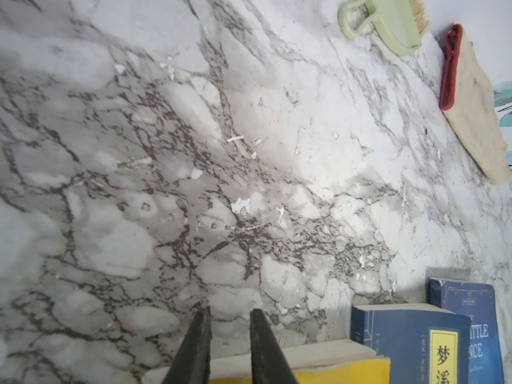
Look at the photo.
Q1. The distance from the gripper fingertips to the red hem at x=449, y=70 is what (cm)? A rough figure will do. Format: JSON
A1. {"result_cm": 40}

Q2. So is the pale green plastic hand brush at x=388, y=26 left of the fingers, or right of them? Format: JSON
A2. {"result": "right"}

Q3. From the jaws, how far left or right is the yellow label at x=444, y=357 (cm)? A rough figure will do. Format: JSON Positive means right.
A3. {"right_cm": 16}

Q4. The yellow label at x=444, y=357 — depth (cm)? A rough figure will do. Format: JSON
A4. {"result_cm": 16}

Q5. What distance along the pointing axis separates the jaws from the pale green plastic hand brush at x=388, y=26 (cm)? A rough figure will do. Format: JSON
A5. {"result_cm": 19}

